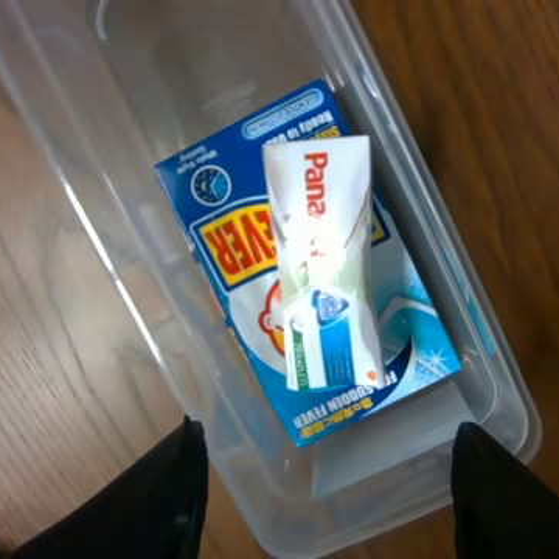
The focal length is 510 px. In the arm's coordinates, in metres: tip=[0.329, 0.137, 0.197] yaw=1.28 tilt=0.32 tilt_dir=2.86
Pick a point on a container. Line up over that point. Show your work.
Container: pixel (135, 75)
Spot straight below the gripper: (331, 318)
Gap right in the image ≈ -0.115 m
Gap up in the image ≈ 0.129 m
Image right, in the arm's axes = (cos(yaw), sin(yaw)) = (cos(1.28), sin(1.28)) = (0.287, 0.958)
Image up, in the arm's axes = (-sin(yaw), cos(yaw)) = (-0.958, 0.287)
Move = gap right · image right + gap up · image up = -0.115 · (0.287, 0.958) + 0.129 · (-0.958, 0.287) = (-0.157, -0.073) m
Goal = tip + move = (0.329, 0.137) + (-0.157, -0.073) = (0.172, 0.064) m
Length of the move = √((-0.157)² + (-0.073)²) = 0.173 m
Lined up already (within 0.02 m)? 0.173 ≥ 0.02, so no
